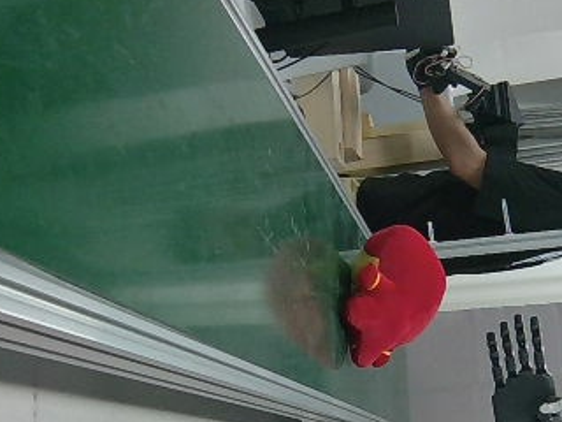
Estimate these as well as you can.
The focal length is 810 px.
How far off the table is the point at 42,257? 0 mm
